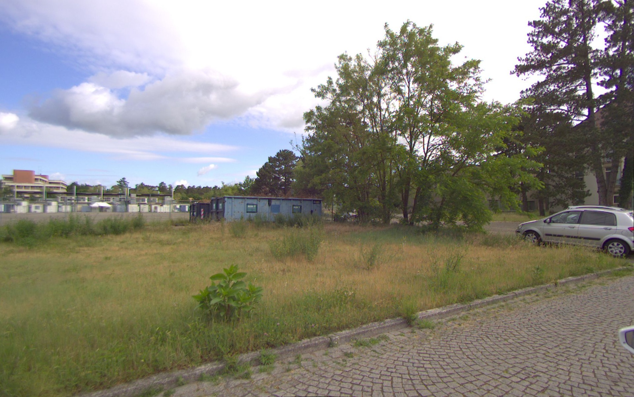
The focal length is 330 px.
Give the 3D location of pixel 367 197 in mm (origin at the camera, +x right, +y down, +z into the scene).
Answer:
(3000, -236, 20173)

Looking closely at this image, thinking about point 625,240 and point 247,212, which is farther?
point 247,212

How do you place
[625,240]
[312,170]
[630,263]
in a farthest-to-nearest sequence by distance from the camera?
1. [312,170]
2. [625,240]
3. [630,263]

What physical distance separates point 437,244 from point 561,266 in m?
4.16

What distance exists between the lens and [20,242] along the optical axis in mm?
10053

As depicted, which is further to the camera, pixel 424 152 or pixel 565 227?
pixel 424 152

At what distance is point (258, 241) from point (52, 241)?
7423 millimetres

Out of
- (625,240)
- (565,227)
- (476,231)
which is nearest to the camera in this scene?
(625,240)

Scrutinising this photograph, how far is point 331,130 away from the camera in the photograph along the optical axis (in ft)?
56.5

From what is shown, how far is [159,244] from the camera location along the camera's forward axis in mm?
11473

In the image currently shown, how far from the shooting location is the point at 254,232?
13928 millimetres

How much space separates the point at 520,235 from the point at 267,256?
936 cm

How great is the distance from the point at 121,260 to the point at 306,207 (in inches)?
516

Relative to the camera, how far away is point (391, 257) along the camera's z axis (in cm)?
902

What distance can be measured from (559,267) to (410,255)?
3.42 m

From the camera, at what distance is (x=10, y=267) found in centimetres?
730

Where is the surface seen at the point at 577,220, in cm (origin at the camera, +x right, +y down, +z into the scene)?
(892, 64, 1123)

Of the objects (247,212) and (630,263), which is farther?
(247,212)

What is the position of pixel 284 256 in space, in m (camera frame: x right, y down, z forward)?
(-0.93, 1.43, 8.72)

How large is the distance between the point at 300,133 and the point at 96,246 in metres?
13.3

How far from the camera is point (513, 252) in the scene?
987 cm

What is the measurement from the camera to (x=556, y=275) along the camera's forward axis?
7.17 meters

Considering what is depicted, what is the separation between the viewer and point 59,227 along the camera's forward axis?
12855 mm
